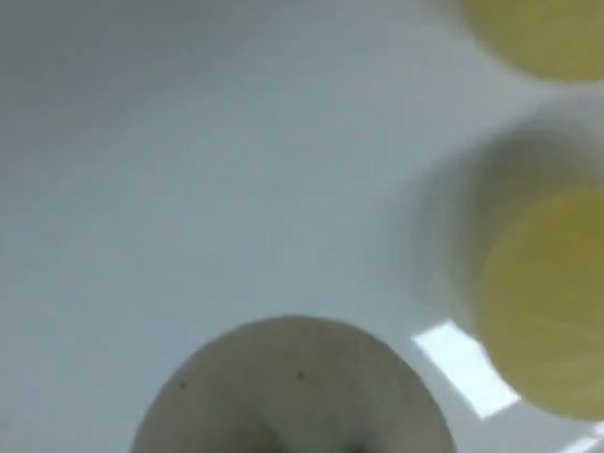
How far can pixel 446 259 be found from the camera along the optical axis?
0.780 feet

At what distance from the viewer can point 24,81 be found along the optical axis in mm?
210

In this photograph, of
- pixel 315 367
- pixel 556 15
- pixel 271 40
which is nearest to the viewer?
pixel 315 367

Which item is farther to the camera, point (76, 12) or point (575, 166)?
point (575, 166)

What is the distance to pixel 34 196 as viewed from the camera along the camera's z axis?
21.5cm

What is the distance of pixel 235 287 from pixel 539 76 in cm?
8.2

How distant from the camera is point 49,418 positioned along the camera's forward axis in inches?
8.88

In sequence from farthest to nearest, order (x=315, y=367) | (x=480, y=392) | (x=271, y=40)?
1. (x=480, y=392)
2. (x=271, y=40)
3. (x=315, y=367)

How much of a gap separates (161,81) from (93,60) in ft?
0.049

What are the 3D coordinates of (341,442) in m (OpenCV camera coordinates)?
(0.005, 0.028, 0.125)

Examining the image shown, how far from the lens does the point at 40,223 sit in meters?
0.217

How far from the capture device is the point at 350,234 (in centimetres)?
23.2

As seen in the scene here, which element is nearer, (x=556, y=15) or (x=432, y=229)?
(x=556, y=15)

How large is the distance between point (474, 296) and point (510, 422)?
0.118 feet

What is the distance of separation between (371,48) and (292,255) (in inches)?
1.99

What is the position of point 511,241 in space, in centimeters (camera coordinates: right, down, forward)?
(4.6, 0.3, 21.9)

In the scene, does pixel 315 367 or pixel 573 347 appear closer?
pixel 315 367

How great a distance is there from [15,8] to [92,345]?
0.076m

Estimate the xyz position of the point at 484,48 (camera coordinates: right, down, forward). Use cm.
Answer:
(4.2, -4.1, 23.0)

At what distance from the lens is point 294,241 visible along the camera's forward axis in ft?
0.752

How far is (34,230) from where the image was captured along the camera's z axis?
0.710ft

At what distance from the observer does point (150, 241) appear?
0.730ft
